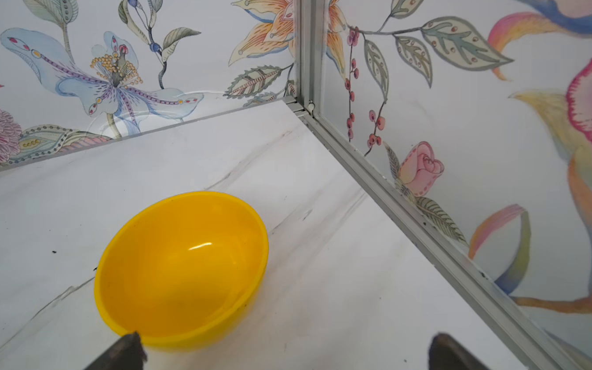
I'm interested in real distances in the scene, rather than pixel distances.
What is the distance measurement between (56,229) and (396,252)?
329mm

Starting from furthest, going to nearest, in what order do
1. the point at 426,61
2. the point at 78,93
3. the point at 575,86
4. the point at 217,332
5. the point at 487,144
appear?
the point at 78,93, the point at 426,61, the point at 487,144, the point at 575,86, the point at 217,332

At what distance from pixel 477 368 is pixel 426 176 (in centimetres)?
28.6

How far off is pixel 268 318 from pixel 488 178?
22.2 cm

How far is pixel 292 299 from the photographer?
234mm

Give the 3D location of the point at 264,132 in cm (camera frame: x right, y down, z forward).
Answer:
(-4.5, -6.9, 40.7)

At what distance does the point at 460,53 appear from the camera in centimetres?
26.3

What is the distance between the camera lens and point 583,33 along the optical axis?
189mm

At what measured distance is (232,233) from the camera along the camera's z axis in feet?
0.777

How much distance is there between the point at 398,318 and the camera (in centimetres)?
22.3

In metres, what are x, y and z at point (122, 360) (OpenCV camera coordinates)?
(-0.050, 0.047, 0.082)

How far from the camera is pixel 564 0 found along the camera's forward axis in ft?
0.631

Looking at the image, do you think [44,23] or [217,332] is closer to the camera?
[217,332]

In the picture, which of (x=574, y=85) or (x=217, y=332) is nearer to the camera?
(x=217, y=332)

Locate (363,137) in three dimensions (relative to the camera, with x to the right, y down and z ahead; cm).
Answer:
(9.7, -6.5, 43.0)

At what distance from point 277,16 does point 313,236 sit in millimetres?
334

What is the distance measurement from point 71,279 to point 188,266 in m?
0.109

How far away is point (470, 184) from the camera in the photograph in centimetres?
29.0

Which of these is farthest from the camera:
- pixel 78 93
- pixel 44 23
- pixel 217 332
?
pixel 78 93

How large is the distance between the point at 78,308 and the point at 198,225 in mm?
112

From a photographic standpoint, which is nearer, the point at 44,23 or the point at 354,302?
the point at 354,302

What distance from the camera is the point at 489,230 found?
0.284 m

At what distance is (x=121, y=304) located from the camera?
0.599 feet
